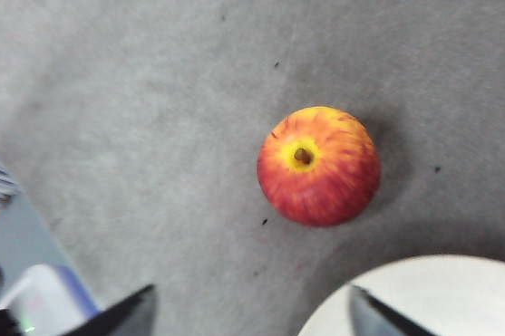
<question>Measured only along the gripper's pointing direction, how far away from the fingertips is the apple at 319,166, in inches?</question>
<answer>4.0 inches more.</answer>
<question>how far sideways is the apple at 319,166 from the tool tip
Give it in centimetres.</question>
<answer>Looks like 3.3 centimetres to the right.</answer>
